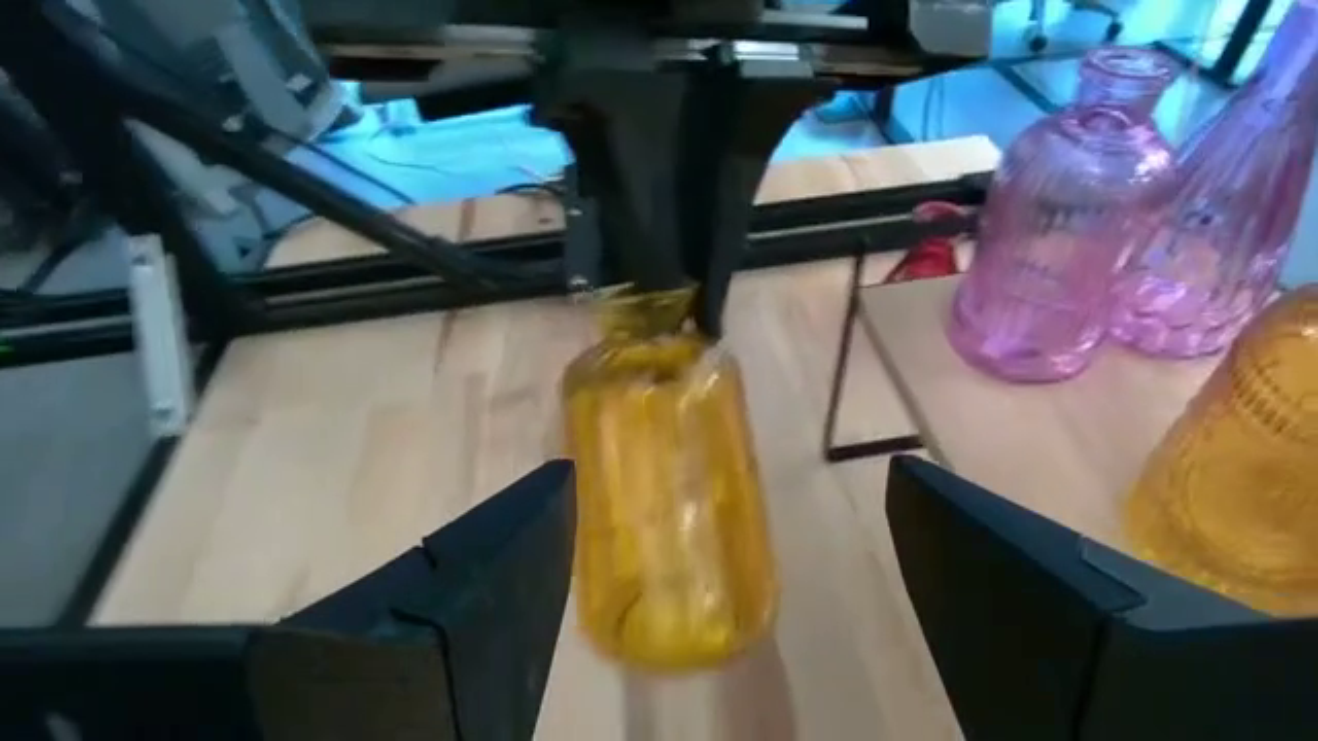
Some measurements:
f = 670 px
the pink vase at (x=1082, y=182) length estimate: 0.132 meters
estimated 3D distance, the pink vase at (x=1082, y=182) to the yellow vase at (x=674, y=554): 0.195 meters
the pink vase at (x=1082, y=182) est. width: 0.055 meters
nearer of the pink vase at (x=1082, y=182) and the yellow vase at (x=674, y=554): the yellow vase
